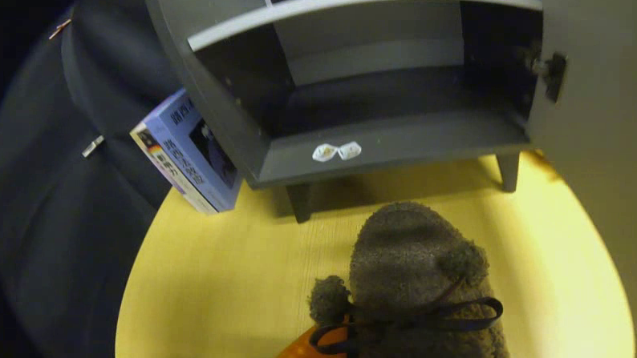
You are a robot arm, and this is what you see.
Distance from the door hinge @ column 553, row 75 to point column 367, row 145 in meters? Roughly is fine.
0.23
Distance from the dark shoe cabinet @ column 379, row 146 to point column 460, row 120 in meters? Roughly is fine.
0.12
Distance from point column 326, row 186 to the yellow floor @ column 225, row 274 in meters? Roughly is fine.
0.24
Distance from point column 583, row 275 to point column 511, row 27 in meters? Roughly is fine.
0.38
Distance from point column 189, row 82 to point column 391, row 182 in meters? Roughly is fine.
0.34
Tell me the distance from the viewpoint to the dark shoe cabinet @ column 379, row 146. Use meters. Roughly is fine.
0.30
Does point column 583, row 275 or the door hinge @ column 553, row 75 sit farther from the camera?
point column 583, row 275
How far away from the viewer does the yellow floor @ column 225, row 274 sit in meters? Roughly is fine.
0.38
